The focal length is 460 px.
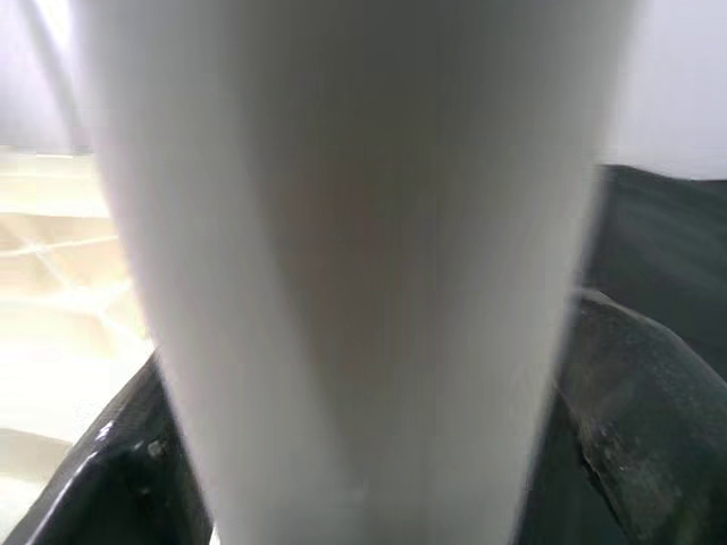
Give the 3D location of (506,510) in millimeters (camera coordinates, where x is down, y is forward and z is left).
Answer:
(36, 66, -21)

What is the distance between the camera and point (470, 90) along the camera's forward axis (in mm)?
68

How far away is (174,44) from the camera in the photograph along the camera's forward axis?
9.2cm

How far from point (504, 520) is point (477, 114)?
0.060m

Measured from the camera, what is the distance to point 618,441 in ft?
0.199

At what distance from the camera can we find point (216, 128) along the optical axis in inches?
2.80

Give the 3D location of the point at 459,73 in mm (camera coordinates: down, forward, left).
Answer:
(-26, 65, -14)

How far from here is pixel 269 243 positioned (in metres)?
0.060

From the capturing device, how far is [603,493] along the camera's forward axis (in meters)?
0.063

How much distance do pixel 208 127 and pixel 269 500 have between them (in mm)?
56

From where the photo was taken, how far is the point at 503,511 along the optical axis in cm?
6.6

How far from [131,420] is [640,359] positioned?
0.067m

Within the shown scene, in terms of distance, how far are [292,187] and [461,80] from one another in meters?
0.028

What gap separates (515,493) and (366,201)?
0.047 m

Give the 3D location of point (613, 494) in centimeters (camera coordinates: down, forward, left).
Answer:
(3.1, 6.2, -3.4)

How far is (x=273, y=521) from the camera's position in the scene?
6.2cm

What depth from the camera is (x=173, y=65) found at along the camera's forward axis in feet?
0.300
